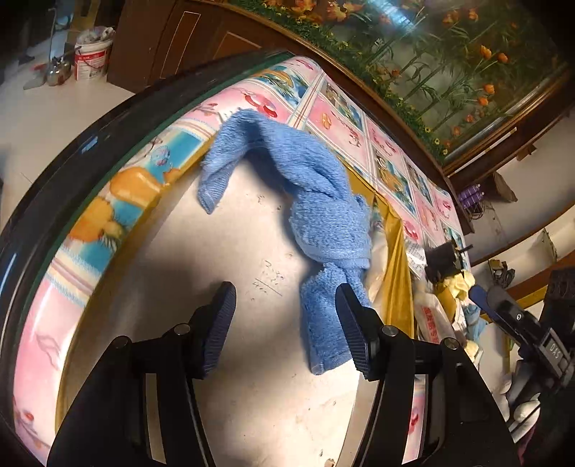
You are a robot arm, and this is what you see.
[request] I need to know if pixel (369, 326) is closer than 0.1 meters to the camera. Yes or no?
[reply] Yes.
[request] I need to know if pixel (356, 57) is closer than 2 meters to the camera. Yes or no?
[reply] Yes.
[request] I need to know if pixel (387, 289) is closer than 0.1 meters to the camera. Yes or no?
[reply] No.
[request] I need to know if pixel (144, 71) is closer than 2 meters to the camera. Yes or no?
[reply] Yes.
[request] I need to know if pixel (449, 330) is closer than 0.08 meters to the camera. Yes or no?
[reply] No.
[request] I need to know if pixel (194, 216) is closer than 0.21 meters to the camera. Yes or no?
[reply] Yes.
